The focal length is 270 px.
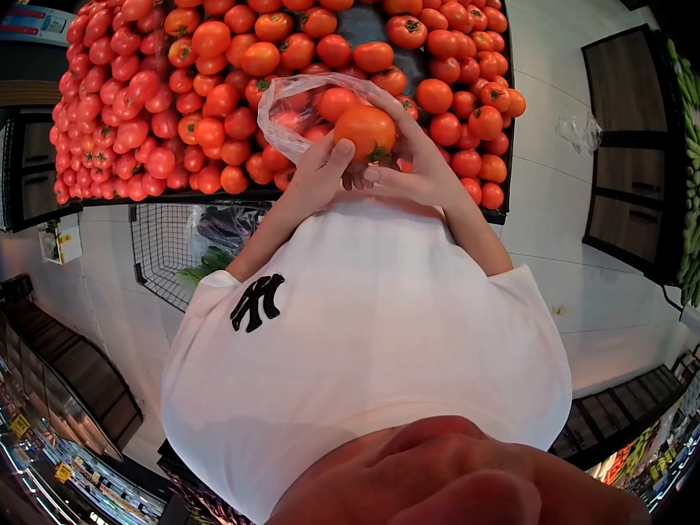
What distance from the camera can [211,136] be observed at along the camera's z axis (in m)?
0.42

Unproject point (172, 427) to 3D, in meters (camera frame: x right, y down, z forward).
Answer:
(-0.145, 0.139, 0.155)

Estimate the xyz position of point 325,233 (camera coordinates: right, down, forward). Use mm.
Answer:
(-27, -32, 298)

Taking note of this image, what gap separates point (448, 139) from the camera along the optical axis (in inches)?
17.54

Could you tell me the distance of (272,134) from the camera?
348 millimetres

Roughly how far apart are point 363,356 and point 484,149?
1.781 ft

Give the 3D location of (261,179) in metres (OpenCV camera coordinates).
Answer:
(-0.178, -0.170, 0.508)

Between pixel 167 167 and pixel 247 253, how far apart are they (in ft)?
1.14

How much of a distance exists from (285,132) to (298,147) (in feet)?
0.12

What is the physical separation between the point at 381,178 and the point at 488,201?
0.37 m

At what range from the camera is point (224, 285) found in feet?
1.15

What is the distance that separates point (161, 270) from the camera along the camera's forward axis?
3.454 ft

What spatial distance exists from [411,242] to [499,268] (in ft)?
0.63

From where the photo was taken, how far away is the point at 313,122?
1.422 ft

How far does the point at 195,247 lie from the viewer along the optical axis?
1.12 metres

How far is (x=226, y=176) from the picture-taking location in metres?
0.48

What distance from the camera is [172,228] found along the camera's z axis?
1.08 meters

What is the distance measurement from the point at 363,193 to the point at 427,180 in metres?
0.11
